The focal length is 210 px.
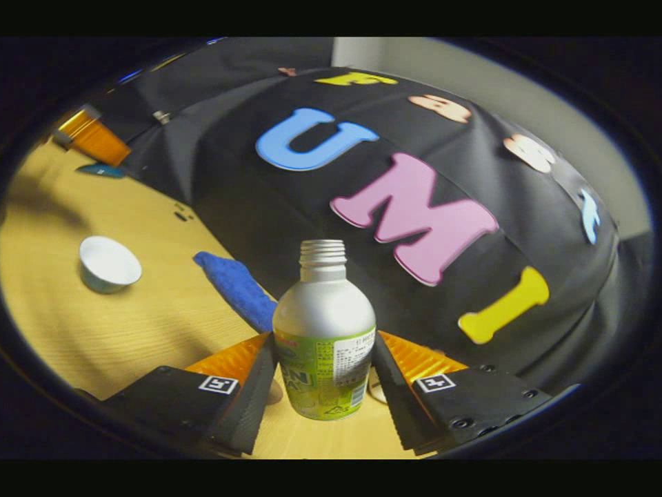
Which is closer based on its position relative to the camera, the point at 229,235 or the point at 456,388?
the point at 456,388

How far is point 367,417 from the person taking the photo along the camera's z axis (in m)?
0.268

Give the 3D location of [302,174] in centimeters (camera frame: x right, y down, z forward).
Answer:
(-6.8, -20.7, 47.8)

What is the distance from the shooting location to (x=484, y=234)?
1.372 feet

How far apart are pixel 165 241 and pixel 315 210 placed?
33.8 cm

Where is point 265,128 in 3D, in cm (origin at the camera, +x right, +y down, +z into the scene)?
(-18.6, -41.2, 49.2)

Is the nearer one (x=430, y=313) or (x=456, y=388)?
(x=456, y=388)

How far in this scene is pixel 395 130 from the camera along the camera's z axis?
44.4 cm

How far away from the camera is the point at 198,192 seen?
1.801 feet

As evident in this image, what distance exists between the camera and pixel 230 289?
1.144ft

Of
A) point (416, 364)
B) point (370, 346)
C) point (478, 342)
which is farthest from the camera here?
point (478, 342)

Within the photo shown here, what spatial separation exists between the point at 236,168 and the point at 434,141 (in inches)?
22.13

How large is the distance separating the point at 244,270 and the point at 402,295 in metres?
0.386

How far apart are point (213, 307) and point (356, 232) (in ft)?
1.102

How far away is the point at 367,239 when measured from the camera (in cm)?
45.7

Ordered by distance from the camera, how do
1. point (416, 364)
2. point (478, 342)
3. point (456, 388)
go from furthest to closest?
1. point (478, 342)
2. point (416, 364)
3. point (456, 388)

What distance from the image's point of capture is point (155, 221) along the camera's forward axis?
30.1cm

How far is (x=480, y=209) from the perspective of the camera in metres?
0.418

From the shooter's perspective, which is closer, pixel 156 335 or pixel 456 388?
pixel 456 388

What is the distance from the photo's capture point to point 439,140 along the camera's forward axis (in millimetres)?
428

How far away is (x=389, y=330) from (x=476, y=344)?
314mm

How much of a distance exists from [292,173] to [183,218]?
32.2 centimetres

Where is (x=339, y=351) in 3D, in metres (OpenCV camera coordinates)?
(0.005, 0.062, 0.100)
